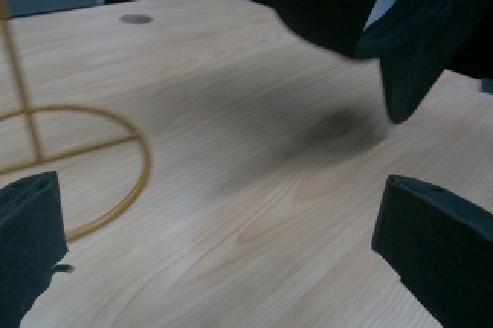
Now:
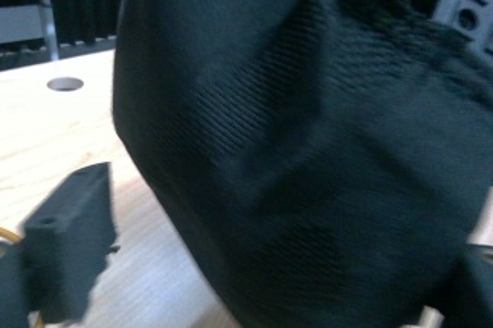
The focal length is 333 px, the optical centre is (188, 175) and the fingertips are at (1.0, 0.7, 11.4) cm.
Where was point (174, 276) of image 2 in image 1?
[255, 148]
